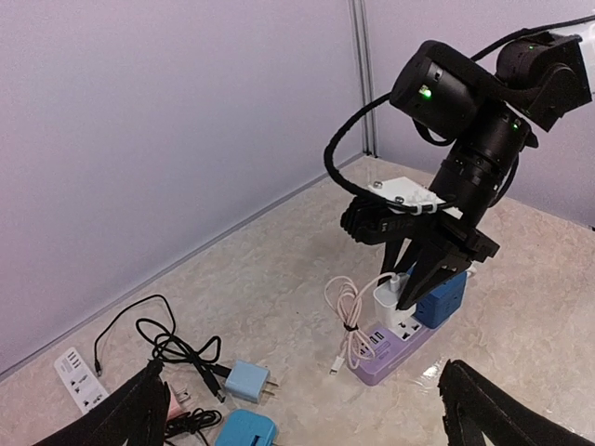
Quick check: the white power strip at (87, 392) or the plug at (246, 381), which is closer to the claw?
The plug
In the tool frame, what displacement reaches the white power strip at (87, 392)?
287 mm to the left, 269 mm down, 145 mm forward
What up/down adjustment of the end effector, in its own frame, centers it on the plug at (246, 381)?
232 mm down
